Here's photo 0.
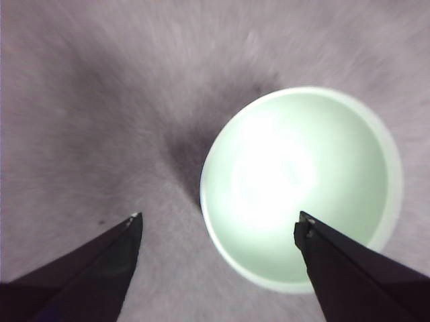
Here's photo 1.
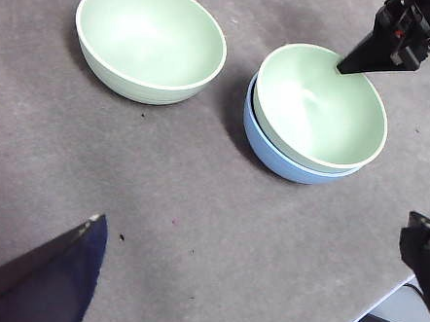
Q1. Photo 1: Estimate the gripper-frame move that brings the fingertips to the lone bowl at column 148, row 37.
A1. Left: 113mm / up: 10mm / forward: 355mm.

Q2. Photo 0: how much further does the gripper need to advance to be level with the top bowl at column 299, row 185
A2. 151mm.

